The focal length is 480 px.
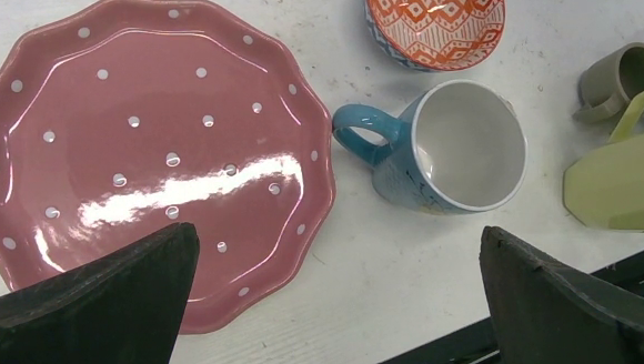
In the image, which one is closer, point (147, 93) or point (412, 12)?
point (147, 93)

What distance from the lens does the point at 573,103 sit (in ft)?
1.45

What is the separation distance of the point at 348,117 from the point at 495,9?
0.18 meters

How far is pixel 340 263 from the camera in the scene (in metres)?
0.36

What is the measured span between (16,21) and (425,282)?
34.1 cm

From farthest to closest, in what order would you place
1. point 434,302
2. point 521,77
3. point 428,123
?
point 521,77, point 434,302, point 428,123

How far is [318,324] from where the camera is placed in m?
0.35

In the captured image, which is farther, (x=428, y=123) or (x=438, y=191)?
(x=428, y=123)

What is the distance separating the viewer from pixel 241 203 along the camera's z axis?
0.961 ft

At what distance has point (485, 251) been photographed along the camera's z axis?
139 millimetres

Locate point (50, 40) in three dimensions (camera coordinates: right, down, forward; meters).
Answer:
(-0.150, -0.078, 0.274)

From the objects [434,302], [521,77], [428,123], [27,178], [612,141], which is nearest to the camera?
[27,178]

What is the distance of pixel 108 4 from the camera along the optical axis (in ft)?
0.92

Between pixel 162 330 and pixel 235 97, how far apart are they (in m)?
0.20

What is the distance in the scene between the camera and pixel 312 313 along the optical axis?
349mm

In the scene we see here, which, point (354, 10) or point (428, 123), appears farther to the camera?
point (354, 10)

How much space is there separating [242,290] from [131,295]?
0.18 m

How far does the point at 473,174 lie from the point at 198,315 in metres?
0.20

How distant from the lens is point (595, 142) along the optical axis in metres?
0.44

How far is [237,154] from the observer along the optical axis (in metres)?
0.30

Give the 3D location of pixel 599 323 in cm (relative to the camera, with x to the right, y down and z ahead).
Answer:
(4.4, 2.3, 7.4)

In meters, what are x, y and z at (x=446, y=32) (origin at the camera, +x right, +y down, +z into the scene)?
(0.106, -0.126, 0.398)

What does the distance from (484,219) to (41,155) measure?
12.66 inches
